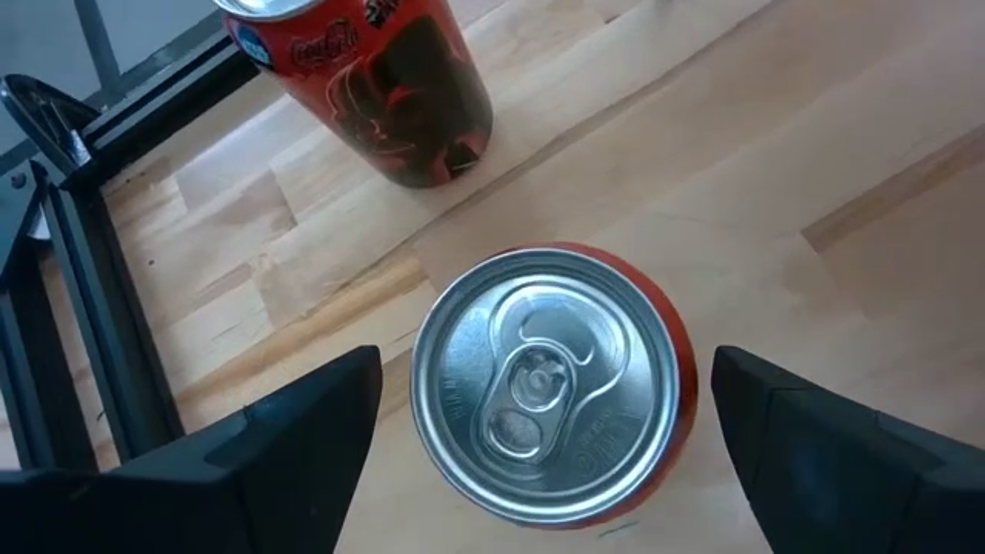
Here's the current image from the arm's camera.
Quick one: fingertip distance to the can at pixel [556, 374]?
0.4 inches.
